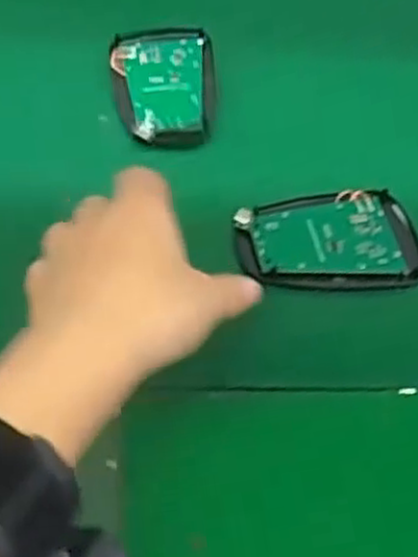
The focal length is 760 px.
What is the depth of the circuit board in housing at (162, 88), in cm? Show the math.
Edges: (163, 28), (162, 147)
Physical size ≈ 7.4 cm
Size in the image = √((163 - 162)² + (147 - 28)²) = 119 px
Distance = focal length × physical size / size in the image = 760 × 7.4 / 119 = 47.3 cm
